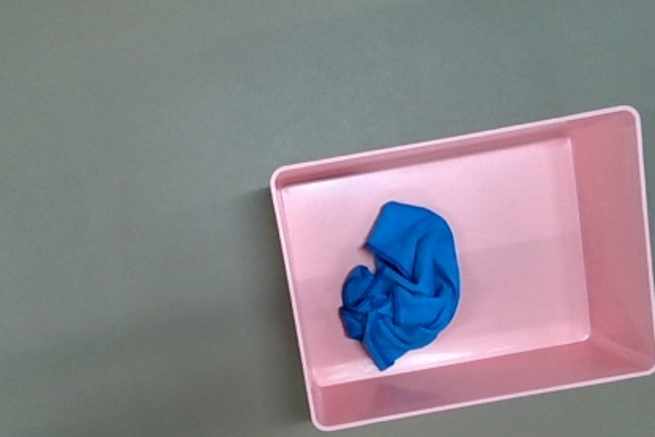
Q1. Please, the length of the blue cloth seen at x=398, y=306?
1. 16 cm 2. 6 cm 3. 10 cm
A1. 1

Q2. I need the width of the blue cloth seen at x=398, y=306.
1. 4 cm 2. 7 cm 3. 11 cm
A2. 3

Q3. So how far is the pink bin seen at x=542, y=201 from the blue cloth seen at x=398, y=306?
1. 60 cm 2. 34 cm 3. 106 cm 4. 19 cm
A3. 4

